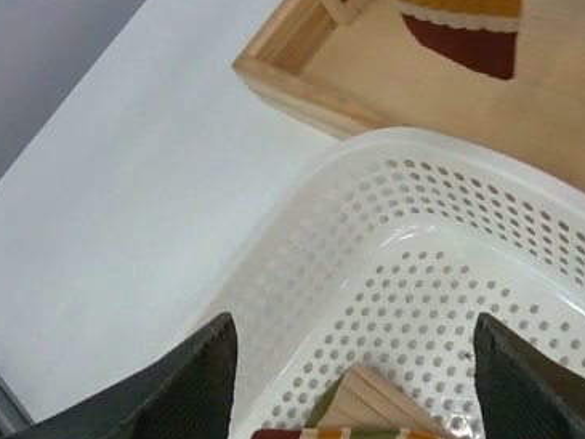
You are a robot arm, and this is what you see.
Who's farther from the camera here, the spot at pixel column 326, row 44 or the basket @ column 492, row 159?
Farther: the spot at pixel column 326, row 44
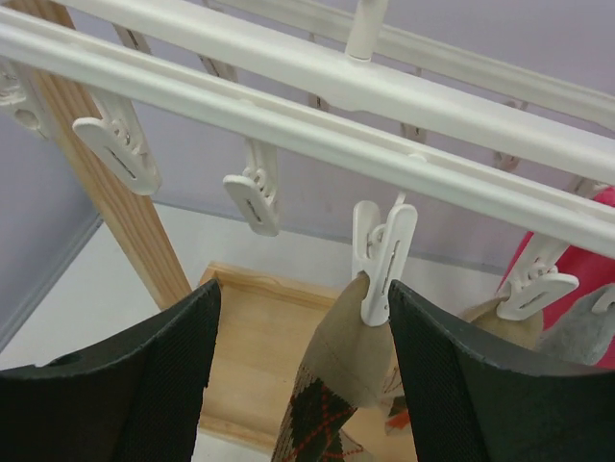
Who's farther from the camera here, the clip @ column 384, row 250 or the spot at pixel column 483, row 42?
Farther: the spot at pixel column 483, row 42
